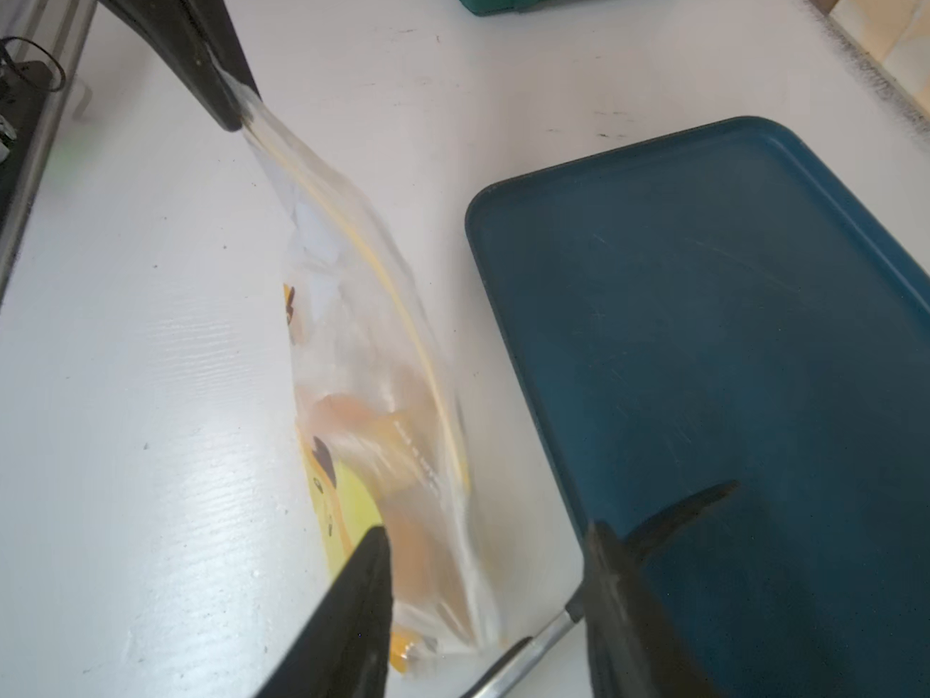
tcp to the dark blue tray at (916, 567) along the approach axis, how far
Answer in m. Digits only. 0.088
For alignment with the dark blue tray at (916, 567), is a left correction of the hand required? no
